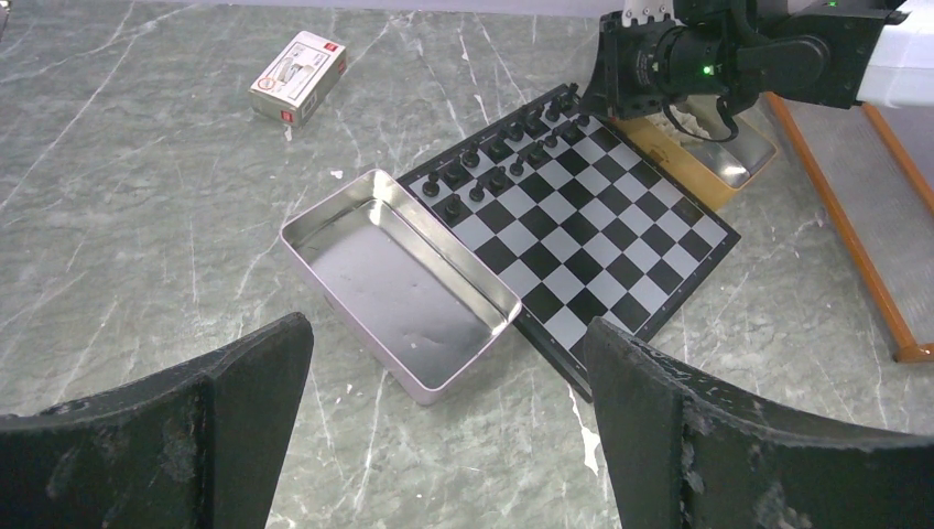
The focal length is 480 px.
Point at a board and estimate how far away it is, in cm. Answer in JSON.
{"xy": [585, 226], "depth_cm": 50.1}
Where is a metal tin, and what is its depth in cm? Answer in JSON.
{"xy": [420, 298], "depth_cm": 44.2}
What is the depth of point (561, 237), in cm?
48.8
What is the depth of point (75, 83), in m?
0.484
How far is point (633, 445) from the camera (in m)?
0.105
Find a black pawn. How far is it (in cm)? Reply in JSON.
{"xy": [430, 187], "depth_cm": 48.1}
